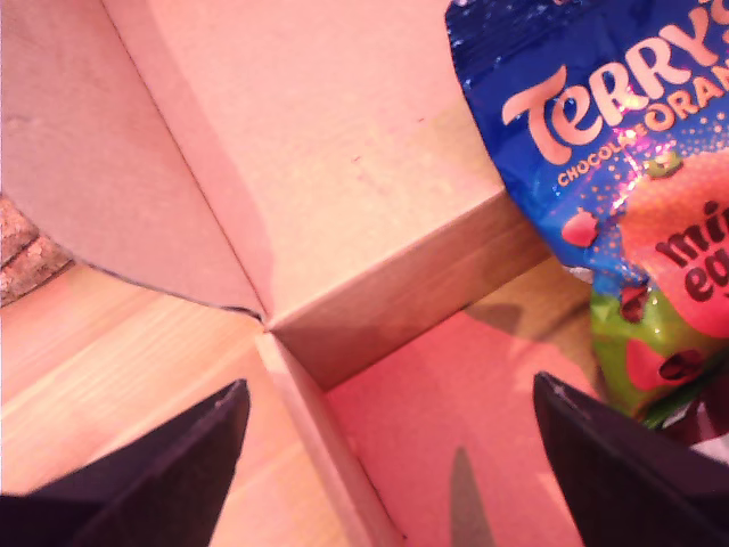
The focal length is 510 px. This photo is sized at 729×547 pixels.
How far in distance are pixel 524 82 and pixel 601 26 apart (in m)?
0.03

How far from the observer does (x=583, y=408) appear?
0.11 metres

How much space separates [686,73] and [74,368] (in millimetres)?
266

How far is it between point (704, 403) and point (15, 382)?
28.4cm

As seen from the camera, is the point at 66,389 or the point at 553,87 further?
the point at 66,389

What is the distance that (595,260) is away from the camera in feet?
0.53

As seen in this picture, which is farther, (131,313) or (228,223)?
(131,313)

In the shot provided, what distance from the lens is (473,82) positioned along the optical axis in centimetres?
16.2

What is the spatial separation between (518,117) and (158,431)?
13.2 cm

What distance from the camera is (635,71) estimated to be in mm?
159

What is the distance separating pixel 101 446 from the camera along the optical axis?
0.22 meters

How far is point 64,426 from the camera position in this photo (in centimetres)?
22.2

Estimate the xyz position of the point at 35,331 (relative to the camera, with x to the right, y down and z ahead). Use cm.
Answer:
(-16.3, 2.5, 25.0)

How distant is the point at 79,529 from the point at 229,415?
0.154 ft

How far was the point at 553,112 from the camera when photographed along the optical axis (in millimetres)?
160

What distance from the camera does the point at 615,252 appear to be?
16.1 centimetres

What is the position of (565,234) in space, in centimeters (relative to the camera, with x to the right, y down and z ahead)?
(6.0, -1.4, 16.0)

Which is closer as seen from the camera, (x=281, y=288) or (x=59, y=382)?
(x=281, y=288)

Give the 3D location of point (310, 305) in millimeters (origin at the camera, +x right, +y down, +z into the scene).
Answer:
(-20, 8, 164)

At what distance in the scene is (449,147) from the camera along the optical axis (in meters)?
0.18
